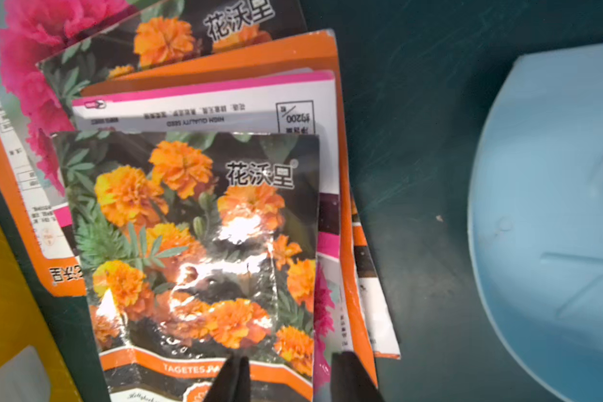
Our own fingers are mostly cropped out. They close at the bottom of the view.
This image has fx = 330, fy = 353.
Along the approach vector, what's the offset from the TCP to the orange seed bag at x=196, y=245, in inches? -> Around 2 inches to go.
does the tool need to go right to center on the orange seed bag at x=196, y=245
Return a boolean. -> false
